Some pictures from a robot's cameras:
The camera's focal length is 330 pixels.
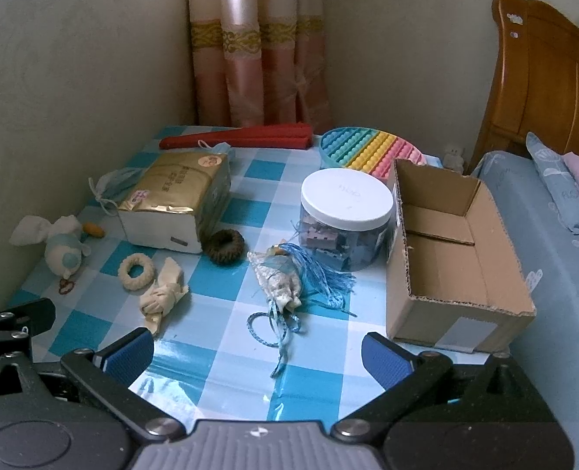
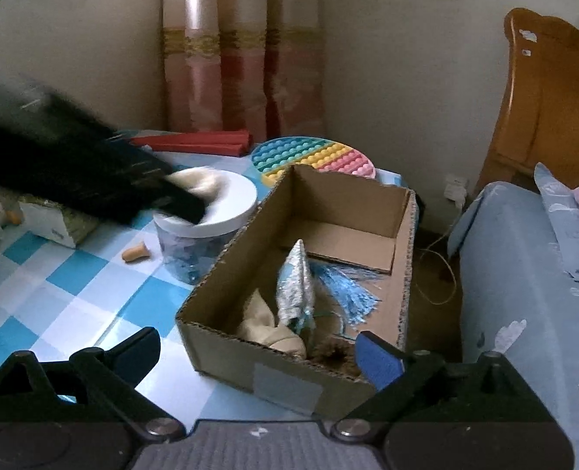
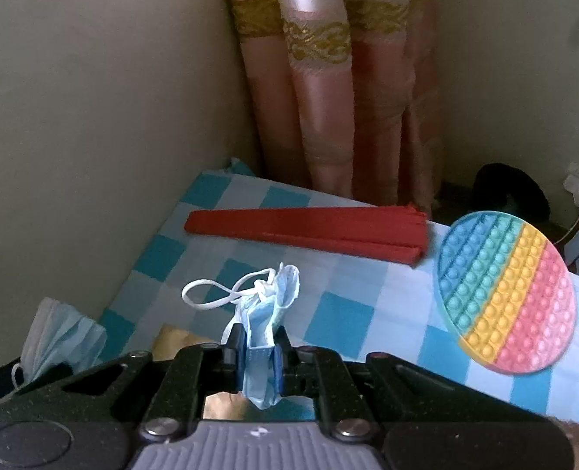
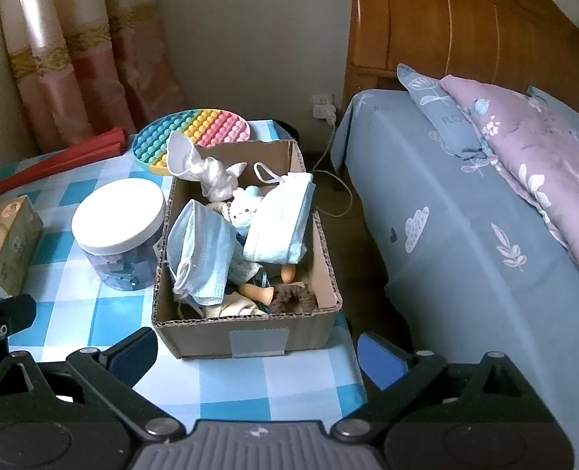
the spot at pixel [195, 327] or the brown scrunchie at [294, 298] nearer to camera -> The spot at pixel [195, 327].
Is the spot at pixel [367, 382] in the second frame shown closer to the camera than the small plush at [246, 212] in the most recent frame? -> Yes.
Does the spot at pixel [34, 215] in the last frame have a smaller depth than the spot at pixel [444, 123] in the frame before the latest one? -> Yes.
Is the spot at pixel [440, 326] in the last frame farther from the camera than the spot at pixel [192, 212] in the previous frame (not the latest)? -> Yes.
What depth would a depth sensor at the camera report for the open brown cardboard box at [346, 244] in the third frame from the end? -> ~33.4 cm.
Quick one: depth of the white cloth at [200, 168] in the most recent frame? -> ~31.3 cm.
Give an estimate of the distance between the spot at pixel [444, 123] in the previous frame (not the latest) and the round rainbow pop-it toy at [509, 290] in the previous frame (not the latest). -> ~74.3 cm.
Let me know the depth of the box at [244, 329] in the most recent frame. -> ~21.1 cm.
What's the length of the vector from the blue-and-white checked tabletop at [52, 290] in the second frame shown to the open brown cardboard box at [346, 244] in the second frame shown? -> ~30.4 cm.
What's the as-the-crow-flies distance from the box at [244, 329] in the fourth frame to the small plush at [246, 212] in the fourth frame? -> ~12.7 cm.
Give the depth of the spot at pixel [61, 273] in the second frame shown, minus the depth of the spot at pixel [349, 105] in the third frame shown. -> -9.8 cm.
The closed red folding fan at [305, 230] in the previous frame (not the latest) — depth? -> ~34.1 cm.
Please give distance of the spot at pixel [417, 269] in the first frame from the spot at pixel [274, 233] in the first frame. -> ~16.8 cm.
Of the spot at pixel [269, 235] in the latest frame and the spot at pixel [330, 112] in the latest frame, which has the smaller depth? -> The spot at pixel [269, 235] in the latest frame.
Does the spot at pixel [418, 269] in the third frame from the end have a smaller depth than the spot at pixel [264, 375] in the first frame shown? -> No.
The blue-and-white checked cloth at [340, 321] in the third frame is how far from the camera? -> ~29.3 cm.
